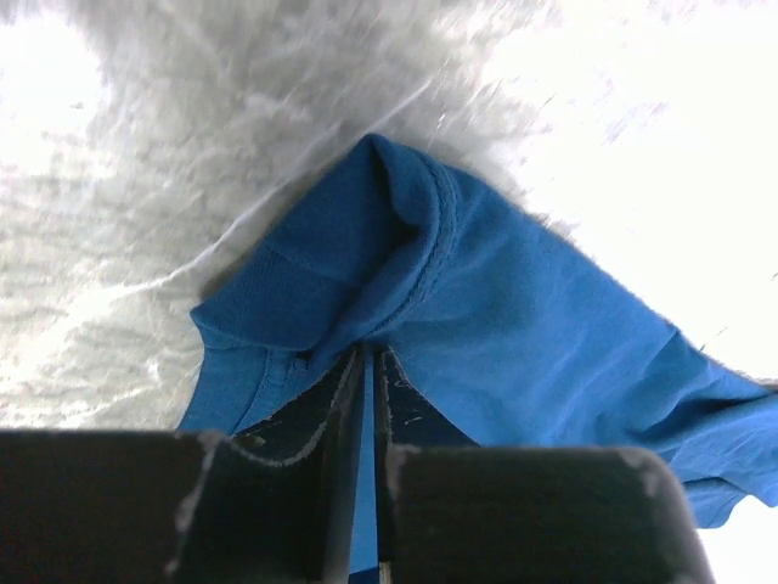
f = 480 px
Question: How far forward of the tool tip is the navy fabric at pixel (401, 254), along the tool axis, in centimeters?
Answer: Estimated 0.9 centimeters.

